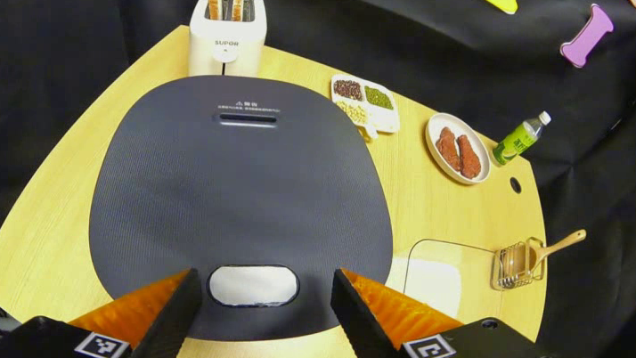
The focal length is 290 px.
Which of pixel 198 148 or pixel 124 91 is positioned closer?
pixel 198 148

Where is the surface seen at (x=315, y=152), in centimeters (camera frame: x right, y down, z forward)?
(-0.2, -2.3, 22.2)

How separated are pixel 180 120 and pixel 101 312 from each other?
0.541ft

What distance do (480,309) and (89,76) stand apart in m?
1.094

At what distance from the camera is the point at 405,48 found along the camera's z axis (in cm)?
62.2

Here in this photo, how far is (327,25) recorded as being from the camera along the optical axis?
579 mm

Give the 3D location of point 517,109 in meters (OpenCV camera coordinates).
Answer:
(0.651, -0.232, 0.721)

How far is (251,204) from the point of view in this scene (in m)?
0.188

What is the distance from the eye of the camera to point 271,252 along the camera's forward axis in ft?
0.583

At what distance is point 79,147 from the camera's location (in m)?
0.306

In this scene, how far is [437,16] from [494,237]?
1.867ft

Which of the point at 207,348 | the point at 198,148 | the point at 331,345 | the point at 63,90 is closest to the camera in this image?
the point at 198,148

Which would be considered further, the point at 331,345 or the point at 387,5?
the point at 387,5

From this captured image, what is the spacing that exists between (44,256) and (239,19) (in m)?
0.467

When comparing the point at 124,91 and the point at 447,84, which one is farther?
the point at 447,84

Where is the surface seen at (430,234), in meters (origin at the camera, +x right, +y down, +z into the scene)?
(0.186, 0.104, 0.432)

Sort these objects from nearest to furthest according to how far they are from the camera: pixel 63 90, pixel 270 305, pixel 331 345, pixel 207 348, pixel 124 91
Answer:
pixel 270 305 → pixel 207 348 → pixel 331 345 → pixel 124 91 → pixel 63 90

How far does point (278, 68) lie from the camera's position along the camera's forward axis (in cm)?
54.1

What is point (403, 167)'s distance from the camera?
493 mm

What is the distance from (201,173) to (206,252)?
62 millimetres

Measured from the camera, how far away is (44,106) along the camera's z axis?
45.2 centimetres

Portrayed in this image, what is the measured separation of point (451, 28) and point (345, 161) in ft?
1.983

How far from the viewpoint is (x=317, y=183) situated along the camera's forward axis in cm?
21.0
